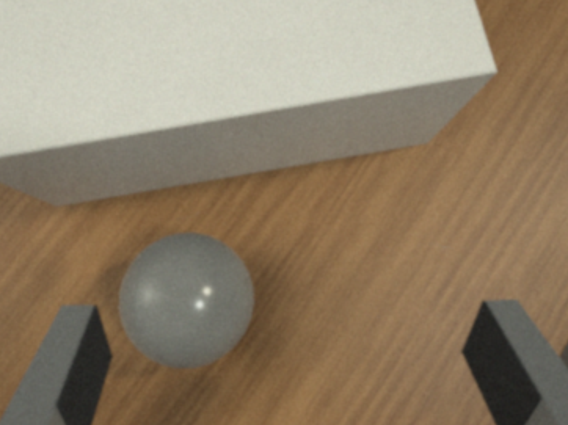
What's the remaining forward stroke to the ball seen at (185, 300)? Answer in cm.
Depth-wise, along the approach, the ball seen at (185, 300) lies in front of the fingers by 4.6 cm.
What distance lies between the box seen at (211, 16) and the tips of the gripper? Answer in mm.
From the end effector fingertips to the box seen at (211, 16) it is 139 mm.
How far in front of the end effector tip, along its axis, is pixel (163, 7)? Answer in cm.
Measured along the approach axis, the fingertips are short of pixel (163, 7) by 12.6 cm.
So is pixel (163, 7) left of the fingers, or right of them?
With respect to the fingers, pixel (163, 7) is located on the left.
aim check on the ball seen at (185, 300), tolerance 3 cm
No.
